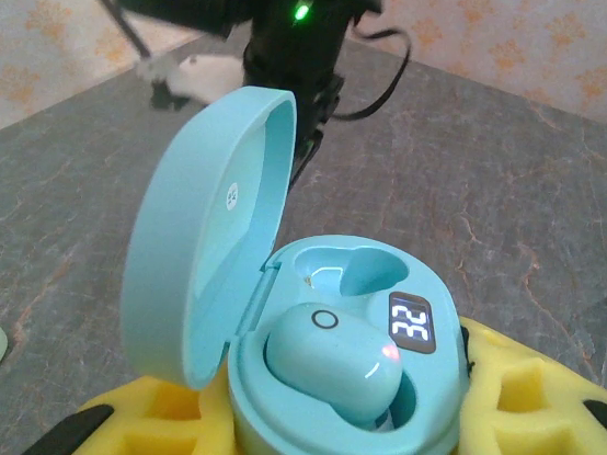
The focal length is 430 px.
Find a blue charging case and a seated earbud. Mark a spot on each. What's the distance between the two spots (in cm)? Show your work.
Blue charging case: at (208, 285), depth ≈ 7.7 cm
Seated earbud: at (325, 353), depth ≈ 6.0 cm
Offset in the image plane ≈ 2.2 cm
Depth offset = 7.7 − 6.0 = 1.7 cm
Straight-line distance = √(offset in the image plane² + depth offset²) = √(2.2² + 1.7²) = 2.8 cm
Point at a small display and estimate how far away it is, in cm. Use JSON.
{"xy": [410, 326], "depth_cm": 7.7}
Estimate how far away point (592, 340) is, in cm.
37.9
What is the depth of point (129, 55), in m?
0.67
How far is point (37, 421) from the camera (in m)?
0.30
